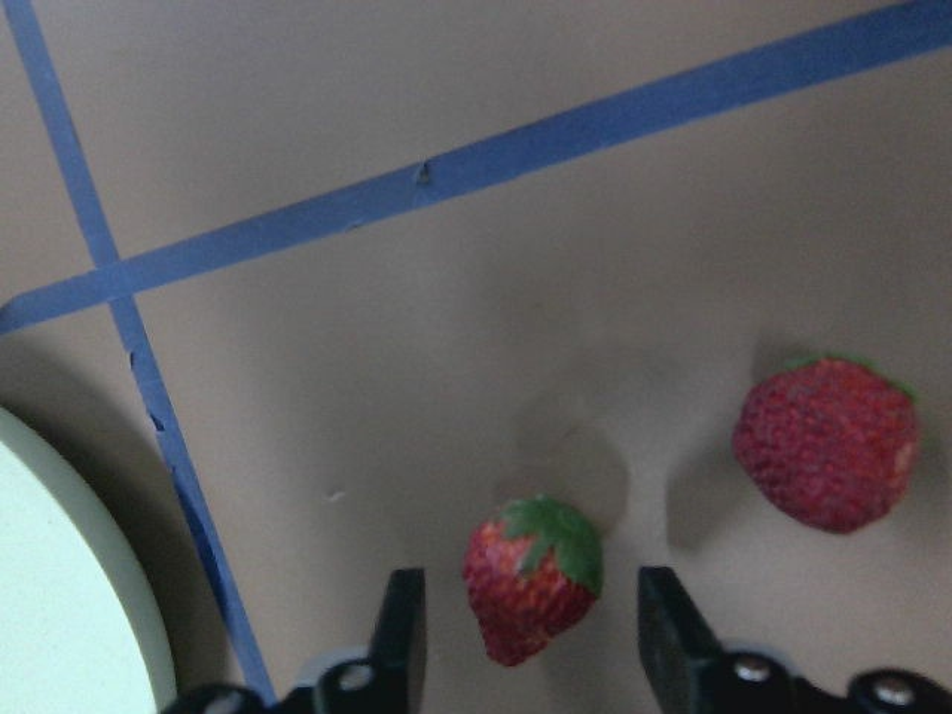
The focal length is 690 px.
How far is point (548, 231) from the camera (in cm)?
15.3
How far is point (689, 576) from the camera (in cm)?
16.1
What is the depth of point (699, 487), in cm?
15.6
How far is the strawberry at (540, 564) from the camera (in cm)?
15.7
